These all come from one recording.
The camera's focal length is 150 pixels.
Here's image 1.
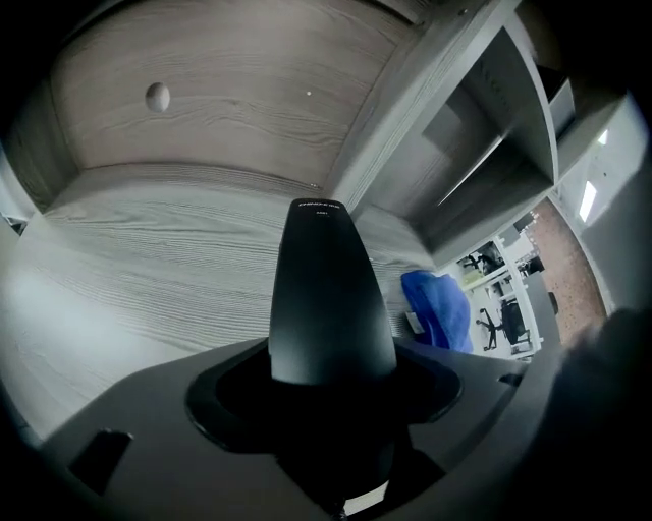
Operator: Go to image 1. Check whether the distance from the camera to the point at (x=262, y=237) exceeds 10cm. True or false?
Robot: True
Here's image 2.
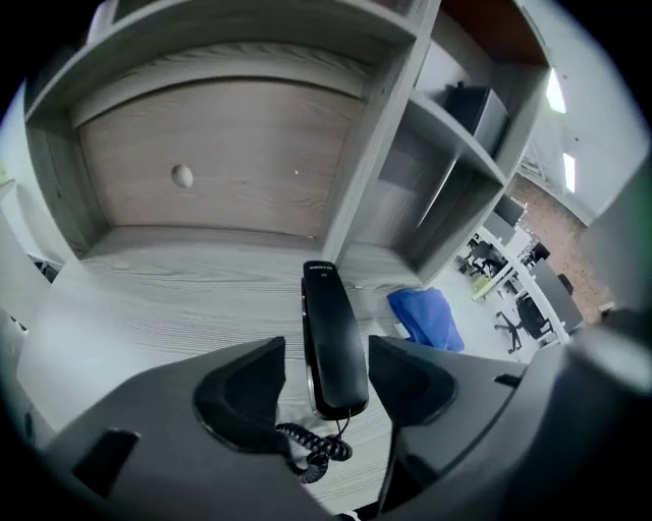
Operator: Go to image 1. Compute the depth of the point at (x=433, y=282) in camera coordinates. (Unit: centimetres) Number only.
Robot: 18.4
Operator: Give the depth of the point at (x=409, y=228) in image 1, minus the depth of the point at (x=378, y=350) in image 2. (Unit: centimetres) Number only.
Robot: 23.0
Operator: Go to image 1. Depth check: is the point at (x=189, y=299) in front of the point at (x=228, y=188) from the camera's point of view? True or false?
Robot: True
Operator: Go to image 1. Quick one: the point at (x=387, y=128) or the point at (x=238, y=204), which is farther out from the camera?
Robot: point at (x=238, y=204)
